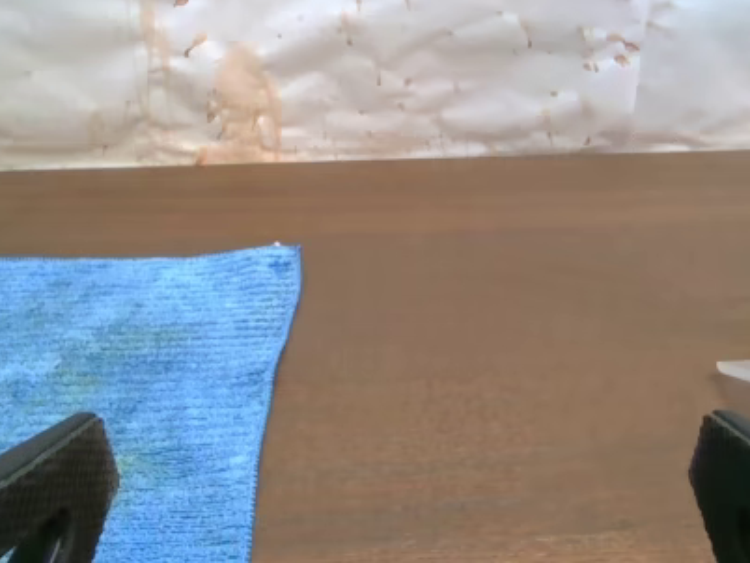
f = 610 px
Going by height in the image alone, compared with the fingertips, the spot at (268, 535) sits lower.
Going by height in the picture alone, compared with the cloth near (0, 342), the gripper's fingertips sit lower.
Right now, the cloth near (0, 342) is 14.6 in from the gripper tips.
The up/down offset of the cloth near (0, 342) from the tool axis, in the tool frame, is 6.2 in down.
